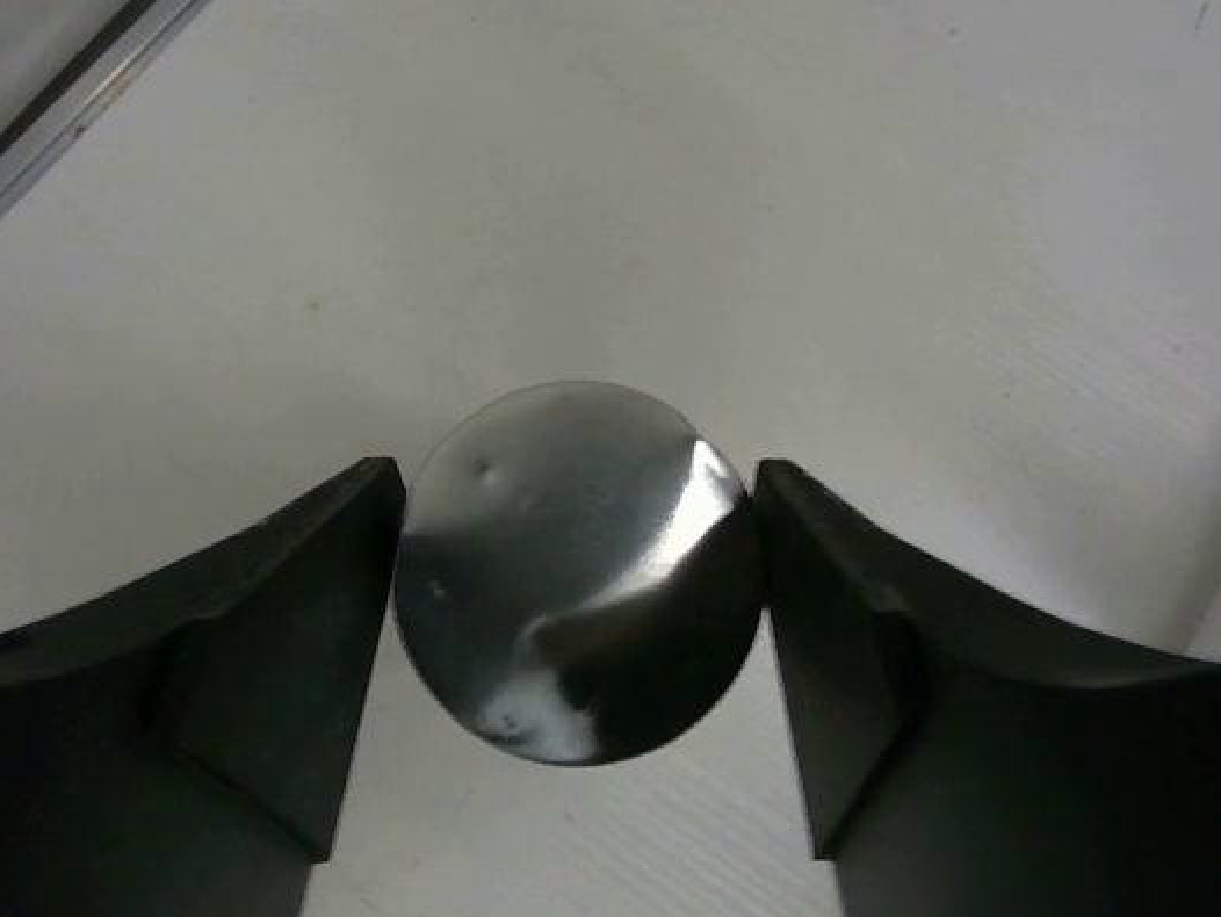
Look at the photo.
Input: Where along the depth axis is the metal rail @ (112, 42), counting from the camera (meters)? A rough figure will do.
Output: Around 0.33m
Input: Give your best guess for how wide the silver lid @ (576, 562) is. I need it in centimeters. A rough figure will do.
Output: Around 6cm
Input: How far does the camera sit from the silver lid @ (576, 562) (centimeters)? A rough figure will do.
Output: Around 13cm
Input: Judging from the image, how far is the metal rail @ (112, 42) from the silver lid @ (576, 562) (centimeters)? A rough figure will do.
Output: Around 31cm
